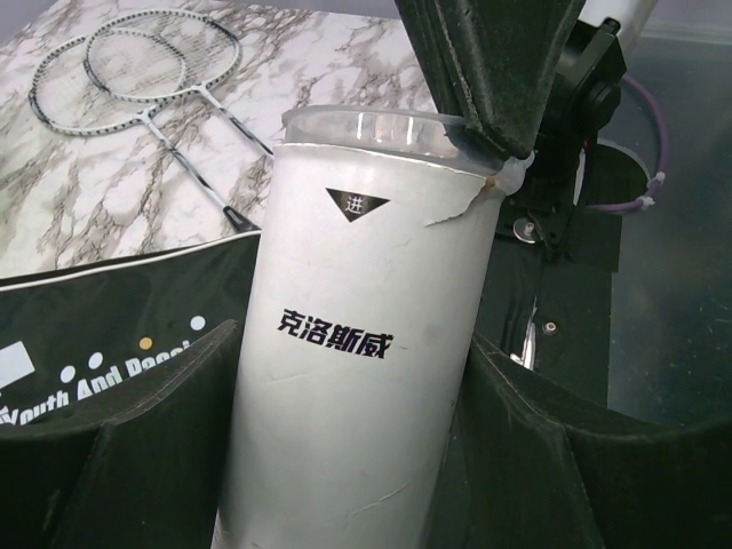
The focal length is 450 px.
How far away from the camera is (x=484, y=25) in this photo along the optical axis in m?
0.084

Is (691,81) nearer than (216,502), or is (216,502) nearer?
(216,502)

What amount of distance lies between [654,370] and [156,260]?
39.5 centimetres

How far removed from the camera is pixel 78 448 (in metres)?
0.064

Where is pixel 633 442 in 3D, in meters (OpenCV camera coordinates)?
(0.030, 0.019, 0.051)

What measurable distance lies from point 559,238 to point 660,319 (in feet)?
0.341

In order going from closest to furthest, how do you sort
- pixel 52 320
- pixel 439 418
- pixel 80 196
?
1. pixel 439 418
2. pixel 52 320
3. pixel 80 196

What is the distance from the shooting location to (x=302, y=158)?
0.319ft

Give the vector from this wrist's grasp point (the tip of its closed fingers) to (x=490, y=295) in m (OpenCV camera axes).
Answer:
(0.111, -0.005, 0.238)

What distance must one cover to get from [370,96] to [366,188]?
0.491 m

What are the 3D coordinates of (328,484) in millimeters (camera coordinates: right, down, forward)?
(-9, 45, 98)

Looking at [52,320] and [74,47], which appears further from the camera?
[74,47]

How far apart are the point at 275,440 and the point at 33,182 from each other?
55.5 cm

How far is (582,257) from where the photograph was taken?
0.396m

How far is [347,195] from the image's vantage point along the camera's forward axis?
0.092 meters

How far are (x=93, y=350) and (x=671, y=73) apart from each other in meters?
0.659

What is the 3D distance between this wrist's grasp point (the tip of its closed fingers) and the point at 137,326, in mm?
247

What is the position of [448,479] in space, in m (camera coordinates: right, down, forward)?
(0.056, 0.140, 0.314)

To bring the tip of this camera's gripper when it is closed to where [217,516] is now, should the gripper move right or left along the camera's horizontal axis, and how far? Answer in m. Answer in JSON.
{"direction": "left", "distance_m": 0.034}

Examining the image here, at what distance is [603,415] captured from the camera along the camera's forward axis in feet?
0.257

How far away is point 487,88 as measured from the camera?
3.36 inches

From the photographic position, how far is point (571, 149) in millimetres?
396

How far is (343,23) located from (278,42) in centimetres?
9.7

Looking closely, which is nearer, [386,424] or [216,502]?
[386,424]

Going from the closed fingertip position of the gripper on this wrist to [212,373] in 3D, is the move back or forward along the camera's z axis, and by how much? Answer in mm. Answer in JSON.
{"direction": "back", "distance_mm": 34}

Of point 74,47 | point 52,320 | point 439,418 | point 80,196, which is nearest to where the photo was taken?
point 439,418

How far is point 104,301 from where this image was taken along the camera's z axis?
33.5 cm
